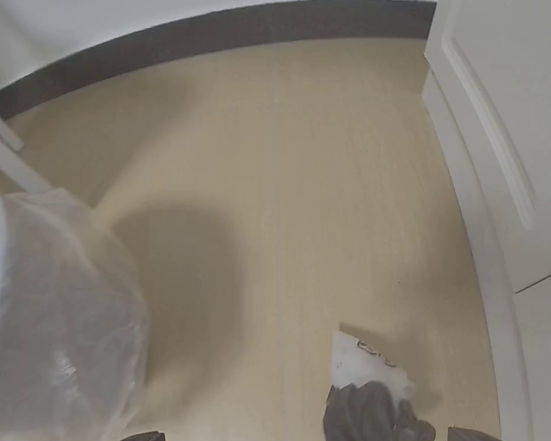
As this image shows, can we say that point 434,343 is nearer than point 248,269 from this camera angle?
Yes

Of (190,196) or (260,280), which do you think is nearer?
(260,280)

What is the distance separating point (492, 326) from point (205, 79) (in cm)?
65.8

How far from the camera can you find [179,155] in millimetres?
515

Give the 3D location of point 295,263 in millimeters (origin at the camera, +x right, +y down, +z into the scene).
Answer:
(26, 55, 392)

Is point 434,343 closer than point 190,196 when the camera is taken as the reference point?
Yes

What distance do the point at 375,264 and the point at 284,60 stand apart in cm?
46.4

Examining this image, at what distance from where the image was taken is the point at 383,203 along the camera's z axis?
41.9cm

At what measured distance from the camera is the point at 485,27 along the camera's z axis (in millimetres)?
271

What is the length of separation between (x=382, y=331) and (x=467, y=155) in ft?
0.83

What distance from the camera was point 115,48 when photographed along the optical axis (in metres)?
0.62

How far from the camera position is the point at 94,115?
62.1 cm

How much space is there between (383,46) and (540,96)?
48.1cm

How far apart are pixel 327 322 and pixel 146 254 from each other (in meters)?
0.27

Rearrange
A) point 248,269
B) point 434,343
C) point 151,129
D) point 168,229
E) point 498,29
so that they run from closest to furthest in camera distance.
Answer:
point 498,29
point 434,343
point 248,269
point 168,229
point 151,129

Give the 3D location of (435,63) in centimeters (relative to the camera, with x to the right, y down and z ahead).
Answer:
(23.1, -24.5, 41.1)

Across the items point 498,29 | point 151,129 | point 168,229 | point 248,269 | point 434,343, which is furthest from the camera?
point 151,129

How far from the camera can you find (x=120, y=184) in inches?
19.84

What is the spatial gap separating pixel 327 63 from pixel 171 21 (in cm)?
33.3

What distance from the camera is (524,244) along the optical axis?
0.24 meters

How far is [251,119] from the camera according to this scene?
0.53m

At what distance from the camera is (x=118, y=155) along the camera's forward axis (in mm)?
541

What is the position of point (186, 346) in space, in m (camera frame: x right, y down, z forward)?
(-0.114, 0.154, 0.357)
